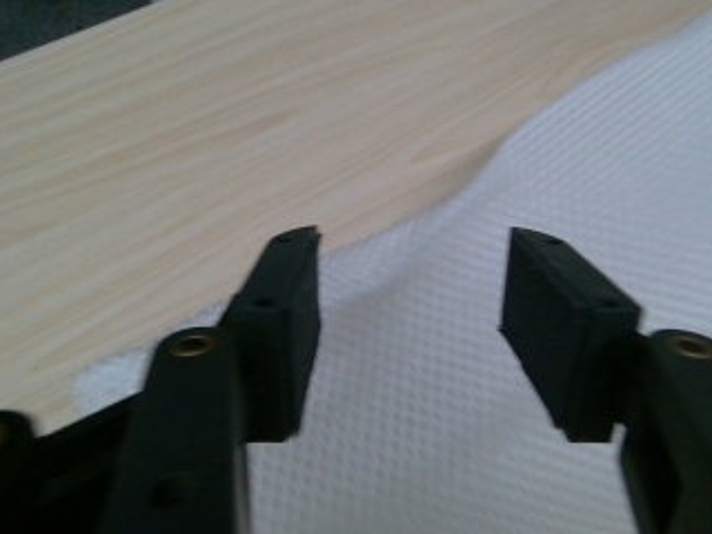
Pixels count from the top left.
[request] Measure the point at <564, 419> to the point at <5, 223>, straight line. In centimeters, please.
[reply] 24.0 centimetres.
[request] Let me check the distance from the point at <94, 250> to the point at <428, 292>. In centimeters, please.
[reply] 14.3 centimetres.
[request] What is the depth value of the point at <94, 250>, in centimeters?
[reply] 21.1 centimetres.
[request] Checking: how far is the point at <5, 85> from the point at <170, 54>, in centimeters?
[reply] 8.5 centimetres.
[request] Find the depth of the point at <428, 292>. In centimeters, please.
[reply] 19.4 centimetres.
